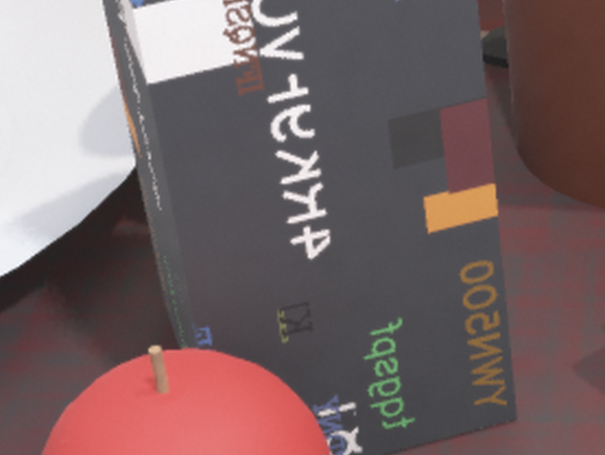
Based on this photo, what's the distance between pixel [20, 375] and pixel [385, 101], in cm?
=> approximately 14.4 centimetres
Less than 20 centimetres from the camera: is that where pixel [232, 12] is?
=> no
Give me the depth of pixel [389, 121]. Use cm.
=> approximately 40.1 centimetres
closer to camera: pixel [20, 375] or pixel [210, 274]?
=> pixel [210, 274]
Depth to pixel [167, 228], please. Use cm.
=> approximately 42.9 centimetres
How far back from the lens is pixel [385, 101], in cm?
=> approximately 39.8 centimetres
